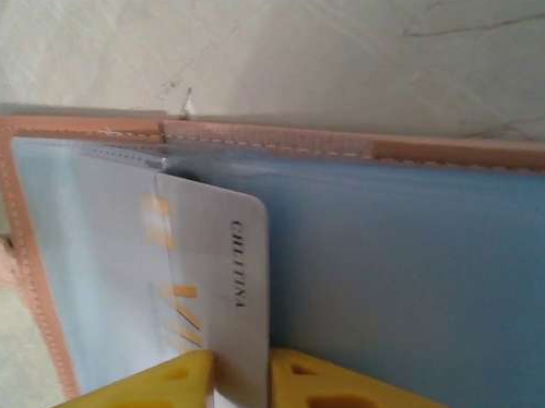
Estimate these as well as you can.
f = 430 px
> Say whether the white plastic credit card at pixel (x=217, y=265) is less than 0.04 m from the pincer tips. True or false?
True
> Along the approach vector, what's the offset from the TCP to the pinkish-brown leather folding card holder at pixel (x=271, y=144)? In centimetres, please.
1.1
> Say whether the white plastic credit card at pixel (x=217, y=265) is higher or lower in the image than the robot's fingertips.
Higher
